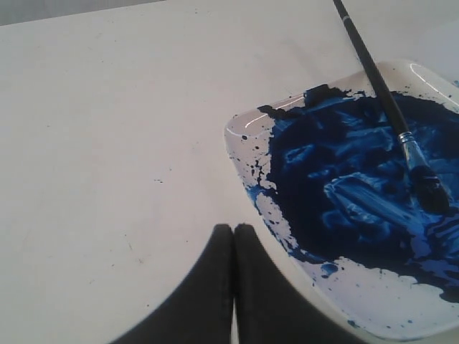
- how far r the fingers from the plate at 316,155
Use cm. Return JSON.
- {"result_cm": 18.8}
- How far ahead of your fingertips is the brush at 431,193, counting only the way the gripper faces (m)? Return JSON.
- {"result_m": 0.125}
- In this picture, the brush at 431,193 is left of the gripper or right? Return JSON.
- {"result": "right"}
